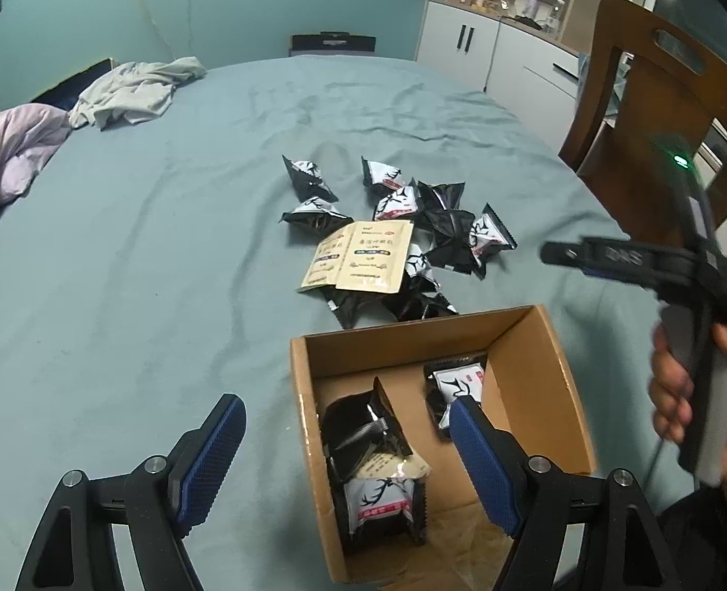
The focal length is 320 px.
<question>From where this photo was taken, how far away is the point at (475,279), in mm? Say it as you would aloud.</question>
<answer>Three hundred fourteen millimetres.</answer>
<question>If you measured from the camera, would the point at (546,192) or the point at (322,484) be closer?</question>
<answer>The point at (322,484).</answer>
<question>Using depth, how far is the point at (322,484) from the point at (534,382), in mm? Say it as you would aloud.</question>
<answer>One hundred seventy-one millimetres.</answer>
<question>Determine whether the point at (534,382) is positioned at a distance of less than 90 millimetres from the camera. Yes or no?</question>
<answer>No.</answer>
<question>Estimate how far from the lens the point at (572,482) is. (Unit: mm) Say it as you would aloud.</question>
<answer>Sixty-three millimetres.</answer>
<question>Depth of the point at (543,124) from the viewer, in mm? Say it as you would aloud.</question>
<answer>One thousand six millimetres.</answer>
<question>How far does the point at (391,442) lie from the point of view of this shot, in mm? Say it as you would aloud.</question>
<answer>One hundred ninety-three millimetres.</answer>
